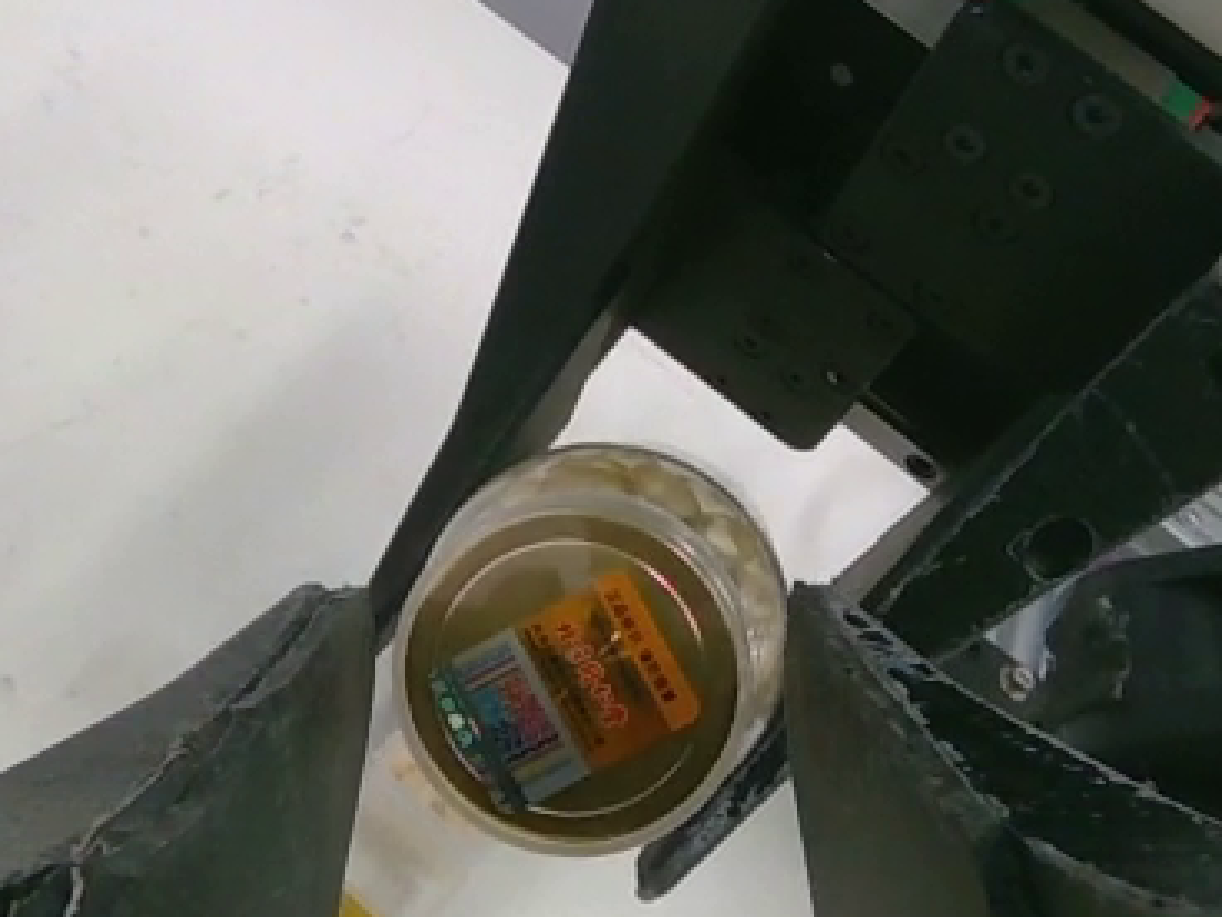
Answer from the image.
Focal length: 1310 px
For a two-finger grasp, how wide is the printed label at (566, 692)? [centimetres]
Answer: 2
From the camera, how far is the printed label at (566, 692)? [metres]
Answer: 0.14
